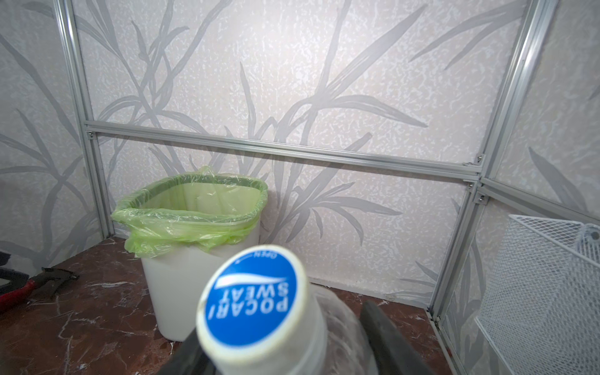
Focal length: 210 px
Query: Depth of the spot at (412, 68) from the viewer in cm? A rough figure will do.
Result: 50 centimeters
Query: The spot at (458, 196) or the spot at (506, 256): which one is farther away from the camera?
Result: the spot at (458, 196)
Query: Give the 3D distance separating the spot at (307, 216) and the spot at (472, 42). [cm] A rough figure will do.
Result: 56 centimeters
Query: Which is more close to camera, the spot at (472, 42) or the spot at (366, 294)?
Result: the spot at (472, 42)
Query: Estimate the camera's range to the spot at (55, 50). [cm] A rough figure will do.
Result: 64 centimeters
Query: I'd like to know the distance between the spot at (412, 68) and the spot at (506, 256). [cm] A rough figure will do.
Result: 41 centimeters
